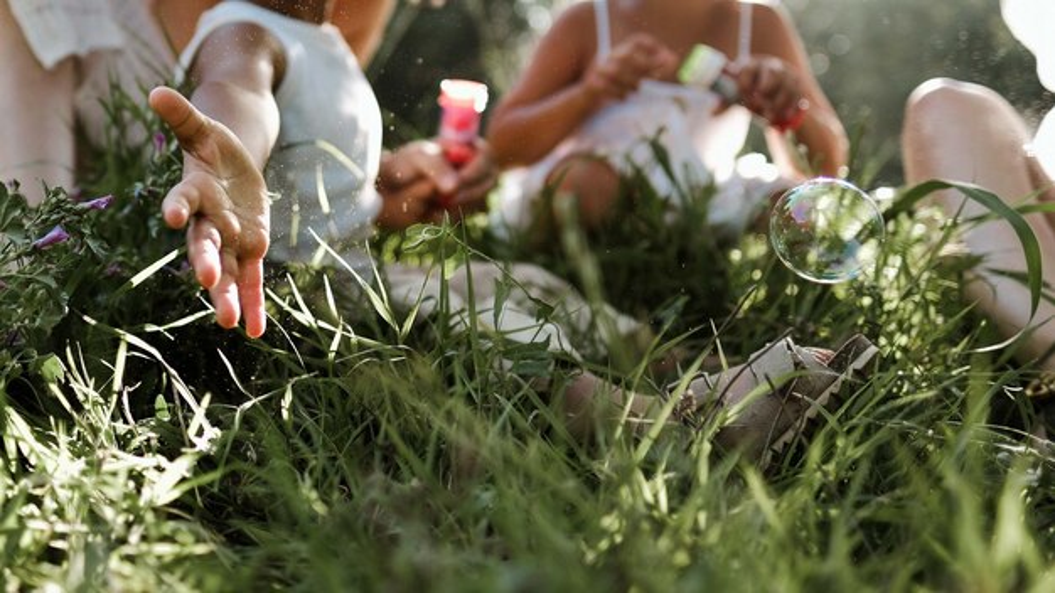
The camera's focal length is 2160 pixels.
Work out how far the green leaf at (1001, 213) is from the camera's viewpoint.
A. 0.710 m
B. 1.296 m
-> B. 1.296 m
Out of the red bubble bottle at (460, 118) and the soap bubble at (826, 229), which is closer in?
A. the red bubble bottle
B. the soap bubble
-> B. the soap bubble
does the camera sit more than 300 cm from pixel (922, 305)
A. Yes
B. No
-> B. No
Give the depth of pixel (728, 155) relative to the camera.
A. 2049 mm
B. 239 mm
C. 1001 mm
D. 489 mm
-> A. 2049 mm
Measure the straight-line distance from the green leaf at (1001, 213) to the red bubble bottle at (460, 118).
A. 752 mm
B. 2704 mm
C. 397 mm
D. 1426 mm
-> A. 752 mm
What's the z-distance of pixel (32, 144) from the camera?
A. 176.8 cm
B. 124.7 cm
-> A. 176.8 cm
